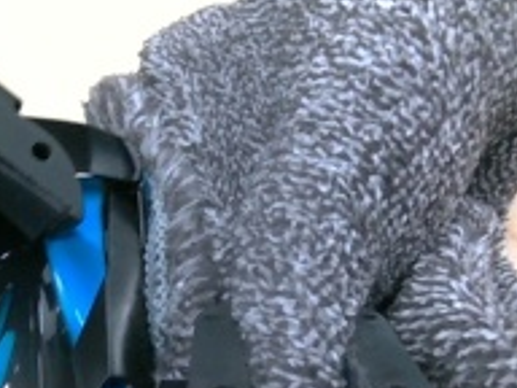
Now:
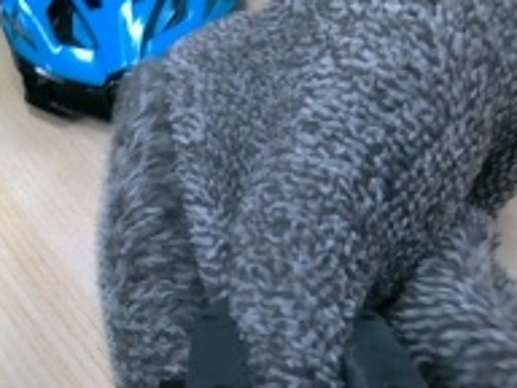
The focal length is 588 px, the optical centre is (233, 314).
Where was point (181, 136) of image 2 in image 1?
moved
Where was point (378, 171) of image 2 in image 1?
moved
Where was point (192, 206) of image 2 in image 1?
moved
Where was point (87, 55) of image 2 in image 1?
out of view
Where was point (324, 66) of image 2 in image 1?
moved
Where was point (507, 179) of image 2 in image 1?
on the gripper
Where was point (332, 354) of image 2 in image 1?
moved
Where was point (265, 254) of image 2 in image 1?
moved
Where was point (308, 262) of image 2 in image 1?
moved
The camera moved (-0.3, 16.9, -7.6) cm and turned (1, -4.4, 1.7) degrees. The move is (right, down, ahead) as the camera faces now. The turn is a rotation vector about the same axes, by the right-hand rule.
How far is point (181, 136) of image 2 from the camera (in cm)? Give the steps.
Match in image 1: it moved, so can't triangulate
Depth by eye ≈ 10.0 cm
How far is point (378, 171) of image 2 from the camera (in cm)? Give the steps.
Match in image 1: it moved, so can't triangulate
Depth by eye ≈ 7.8 cm
